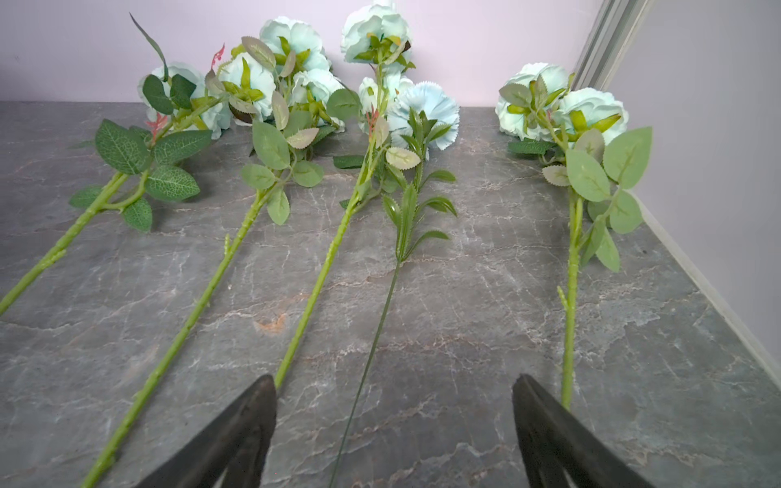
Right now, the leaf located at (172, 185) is 26.3 centimeters from the gripper tips.
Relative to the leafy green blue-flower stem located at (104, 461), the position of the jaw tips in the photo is higher.
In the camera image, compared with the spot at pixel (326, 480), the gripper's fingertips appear higher.
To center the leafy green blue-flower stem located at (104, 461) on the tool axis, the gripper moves 14.3 centimeters left and 6.5 centimeters down.
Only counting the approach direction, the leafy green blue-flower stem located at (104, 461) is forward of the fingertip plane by 1.2 centimeters.
